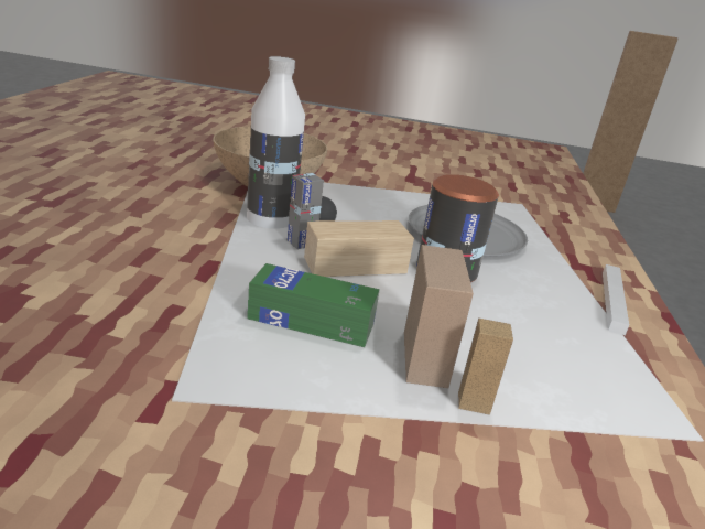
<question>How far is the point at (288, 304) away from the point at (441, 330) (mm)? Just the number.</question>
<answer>146</answer>
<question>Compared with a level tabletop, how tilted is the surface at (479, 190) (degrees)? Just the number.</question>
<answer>0</answer>
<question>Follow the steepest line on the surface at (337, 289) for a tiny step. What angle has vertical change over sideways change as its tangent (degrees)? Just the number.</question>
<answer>0</answer>
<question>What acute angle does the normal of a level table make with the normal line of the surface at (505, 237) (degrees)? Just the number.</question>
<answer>2</answer>
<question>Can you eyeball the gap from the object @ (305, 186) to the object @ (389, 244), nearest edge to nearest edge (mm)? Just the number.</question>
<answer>20</answer>
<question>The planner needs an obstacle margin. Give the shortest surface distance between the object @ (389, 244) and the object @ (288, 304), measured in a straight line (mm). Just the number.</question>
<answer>63</answer>
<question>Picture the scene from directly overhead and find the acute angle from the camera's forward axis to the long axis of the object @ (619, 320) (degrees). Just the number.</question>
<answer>16</answer>
